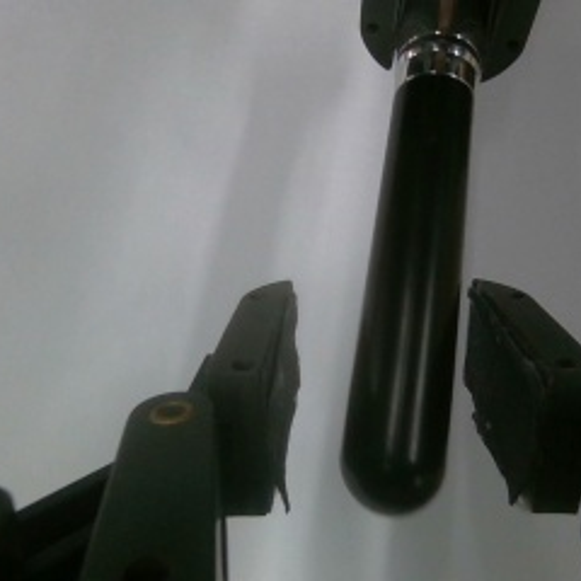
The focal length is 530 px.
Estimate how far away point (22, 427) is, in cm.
15.4
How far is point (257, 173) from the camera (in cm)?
18.2
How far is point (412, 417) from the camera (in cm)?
8.2
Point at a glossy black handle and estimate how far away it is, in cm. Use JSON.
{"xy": [400, 393], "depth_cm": 8.4}
